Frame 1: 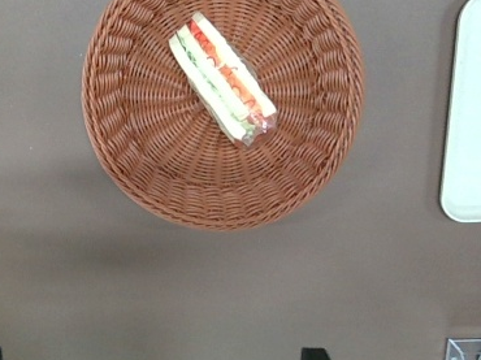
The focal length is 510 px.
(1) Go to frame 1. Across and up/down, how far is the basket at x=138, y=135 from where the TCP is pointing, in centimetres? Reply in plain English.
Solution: 4.8 cm to the left and 4.9 cm up in the gripper's own frame.
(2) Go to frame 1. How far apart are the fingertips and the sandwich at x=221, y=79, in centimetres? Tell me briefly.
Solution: It's 35.8 cm.
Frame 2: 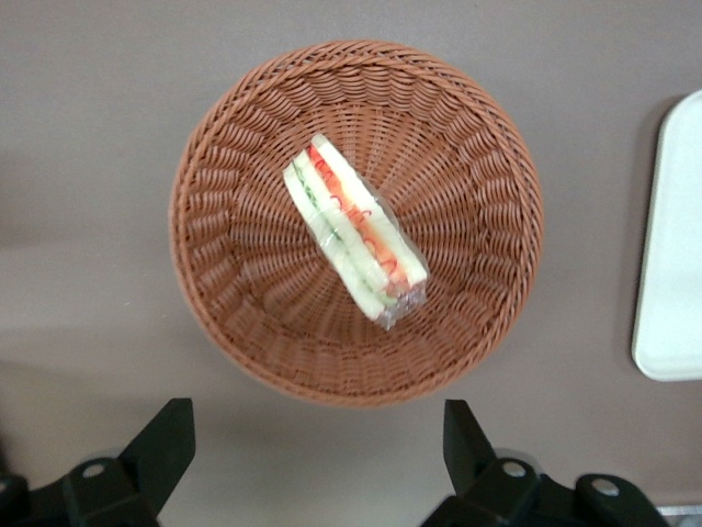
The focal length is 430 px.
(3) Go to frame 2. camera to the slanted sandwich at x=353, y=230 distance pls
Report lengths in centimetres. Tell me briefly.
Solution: Close to 29.0 cm.
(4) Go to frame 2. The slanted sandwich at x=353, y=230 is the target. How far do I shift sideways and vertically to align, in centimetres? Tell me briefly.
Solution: Go 1.3 cm to the right and 5.7 cm up.
